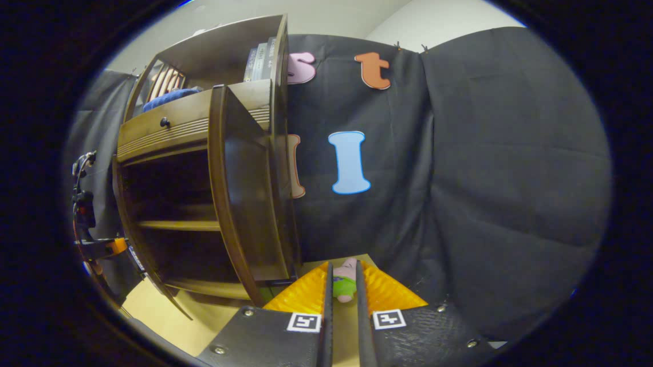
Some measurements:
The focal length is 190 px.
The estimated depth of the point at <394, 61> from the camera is 0.783 metres.
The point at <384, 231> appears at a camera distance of 0.904 metres.
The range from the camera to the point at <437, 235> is 0.876 metres.
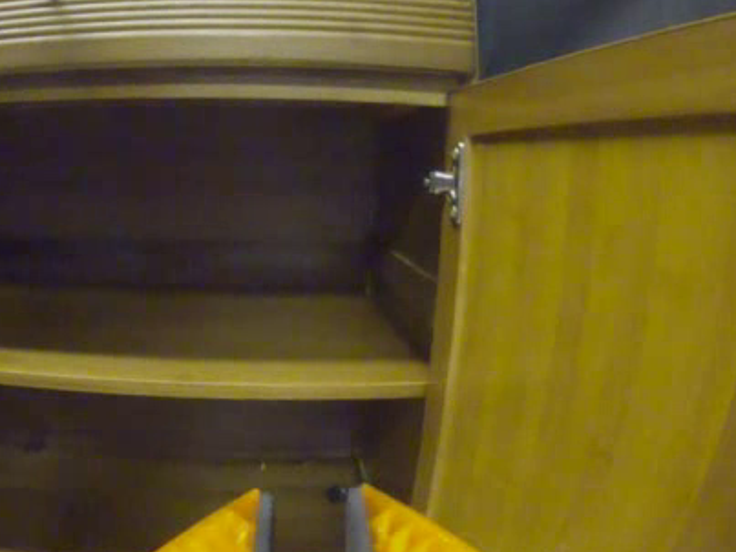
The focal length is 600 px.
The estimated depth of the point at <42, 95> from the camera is 0.302 metres.
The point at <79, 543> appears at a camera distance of 0.533 metres.
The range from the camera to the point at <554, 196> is 0.262 metres.
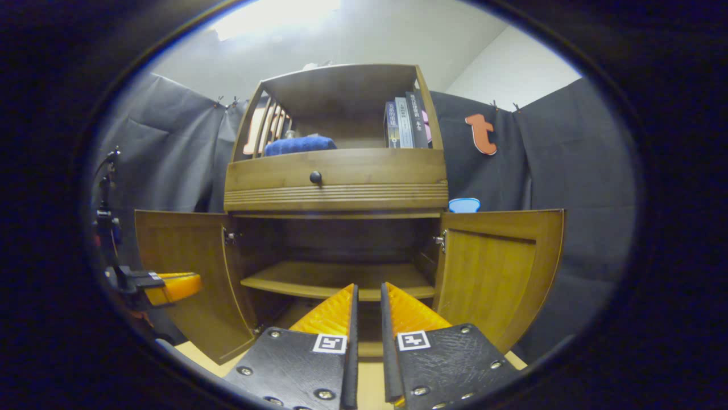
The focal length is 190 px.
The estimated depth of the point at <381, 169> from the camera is 0.359 metres.
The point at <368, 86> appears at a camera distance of 0.544 metres.
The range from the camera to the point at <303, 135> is 0.769 metres.
